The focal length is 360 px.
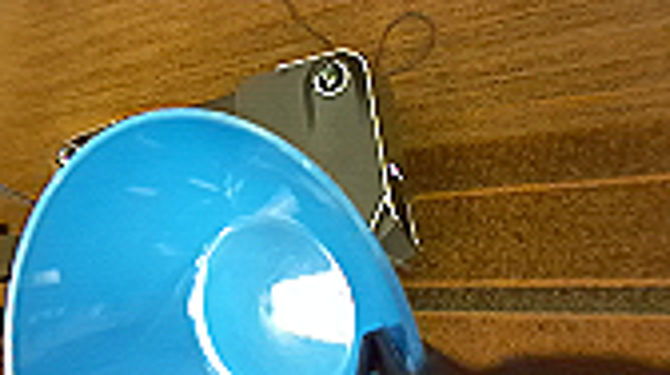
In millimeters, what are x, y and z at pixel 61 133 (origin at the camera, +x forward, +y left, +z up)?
(1147, 869, 172)

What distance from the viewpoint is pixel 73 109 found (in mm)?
1147

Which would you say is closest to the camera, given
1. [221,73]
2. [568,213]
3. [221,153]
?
[221,153]

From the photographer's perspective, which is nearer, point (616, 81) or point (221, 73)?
point (616, 81)

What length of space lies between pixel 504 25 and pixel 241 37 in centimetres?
65.1

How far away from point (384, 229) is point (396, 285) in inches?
15.34

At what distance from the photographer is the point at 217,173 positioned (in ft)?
0.57

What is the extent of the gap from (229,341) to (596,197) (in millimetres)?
717

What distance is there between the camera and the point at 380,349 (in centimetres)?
10.7

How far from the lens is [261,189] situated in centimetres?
17.3

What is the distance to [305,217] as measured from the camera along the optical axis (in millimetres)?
174

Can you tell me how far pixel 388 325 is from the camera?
12.4cm

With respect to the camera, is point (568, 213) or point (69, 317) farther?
point (568, 213)

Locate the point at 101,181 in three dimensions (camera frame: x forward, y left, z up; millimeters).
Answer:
(163, 105, 3)

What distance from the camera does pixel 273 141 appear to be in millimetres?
140

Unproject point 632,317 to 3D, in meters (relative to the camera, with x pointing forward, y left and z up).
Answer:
(0.615, -0.509, -0.223)

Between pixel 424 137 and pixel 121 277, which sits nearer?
pixel 121 277

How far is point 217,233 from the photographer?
7.66 inches

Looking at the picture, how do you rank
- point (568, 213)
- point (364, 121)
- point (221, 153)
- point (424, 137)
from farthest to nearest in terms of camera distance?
point (424, 137)
point (568, 213)
point (364, 121)
point (221, 153)

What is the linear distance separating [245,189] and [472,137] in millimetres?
660

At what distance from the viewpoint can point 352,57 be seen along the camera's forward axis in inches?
22.54

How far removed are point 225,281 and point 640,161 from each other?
769mm

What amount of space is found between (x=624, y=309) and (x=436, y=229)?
33.7 cm
